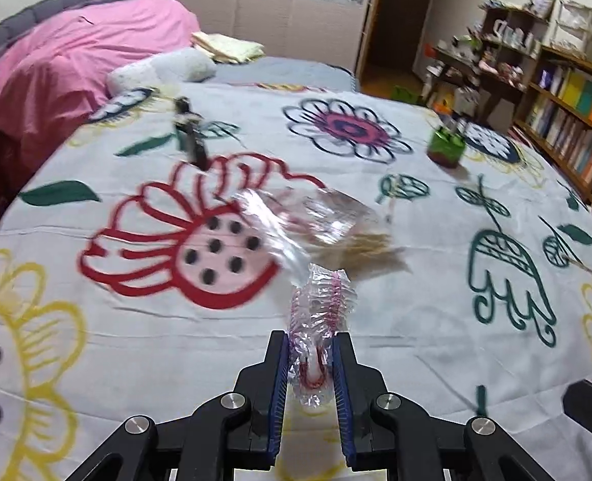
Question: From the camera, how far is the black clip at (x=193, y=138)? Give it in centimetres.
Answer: About 27.7 cm from the camera.

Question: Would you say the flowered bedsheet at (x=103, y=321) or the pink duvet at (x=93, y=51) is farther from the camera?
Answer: My answer is the pink duvet.

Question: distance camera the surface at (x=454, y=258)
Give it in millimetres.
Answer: The surface at (x=454, y=258) sits about 221 mm away.

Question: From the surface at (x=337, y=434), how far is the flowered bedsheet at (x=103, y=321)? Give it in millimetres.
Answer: Close to 140 mm.

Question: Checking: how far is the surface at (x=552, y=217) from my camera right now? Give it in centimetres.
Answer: 30.1 cm or so.

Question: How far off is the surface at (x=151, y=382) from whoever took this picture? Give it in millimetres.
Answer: I'd estimate 134 mm.

